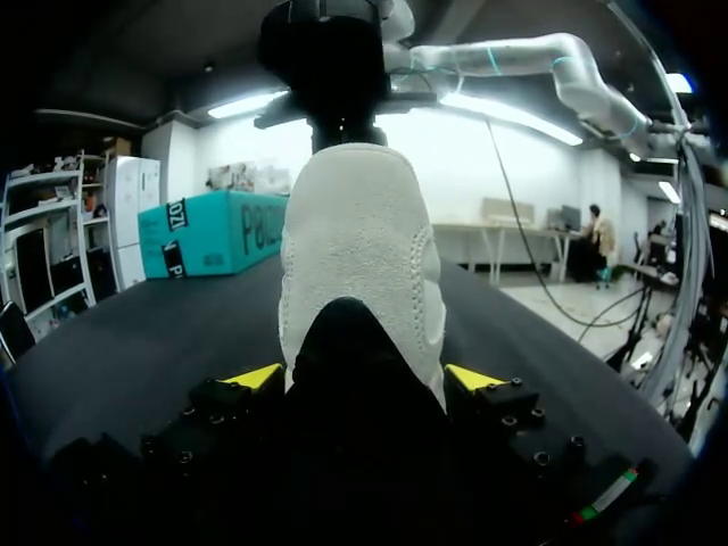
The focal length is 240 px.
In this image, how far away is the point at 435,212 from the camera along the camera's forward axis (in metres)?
2.99

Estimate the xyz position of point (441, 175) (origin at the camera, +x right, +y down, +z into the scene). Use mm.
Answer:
(1027, -1377, 2885)

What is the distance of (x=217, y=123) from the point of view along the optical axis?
8.526 feet

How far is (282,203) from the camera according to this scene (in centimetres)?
66.1

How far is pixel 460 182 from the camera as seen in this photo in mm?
2906

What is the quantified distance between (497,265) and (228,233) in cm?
315.1

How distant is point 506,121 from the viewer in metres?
2.66

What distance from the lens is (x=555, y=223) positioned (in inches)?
117.19

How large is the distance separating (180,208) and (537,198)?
4.20 m

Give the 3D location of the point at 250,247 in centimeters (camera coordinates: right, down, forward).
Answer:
(-23.9, -6.6, 46.1)

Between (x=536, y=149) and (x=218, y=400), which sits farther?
(x=536, y=149)

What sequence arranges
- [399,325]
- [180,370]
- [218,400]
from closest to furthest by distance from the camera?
[218,400] < [399,325] < [180,370]

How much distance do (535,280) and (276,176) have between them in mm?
3798

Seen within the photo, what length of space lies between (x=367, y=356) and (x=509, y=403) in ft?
0.17

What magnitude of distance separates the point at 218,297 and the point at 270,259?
0.819ft

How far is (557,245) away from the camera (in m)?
2.76

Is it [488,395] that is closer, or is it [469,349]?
[488,395]

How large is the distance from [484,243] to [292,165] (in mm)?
2821

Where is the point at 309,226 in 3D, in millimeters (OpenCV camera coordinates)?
(-24, -23, 101)

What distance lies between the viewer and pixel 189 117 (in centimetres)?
226.8

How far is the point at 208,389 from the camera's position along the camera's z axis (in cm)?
6.3

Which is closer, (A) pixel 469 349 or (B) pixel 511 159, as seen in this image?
(A) pixel 469 349

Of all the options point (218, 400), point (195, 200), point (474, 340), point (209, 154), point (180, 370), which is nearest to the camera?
point (218, 400)
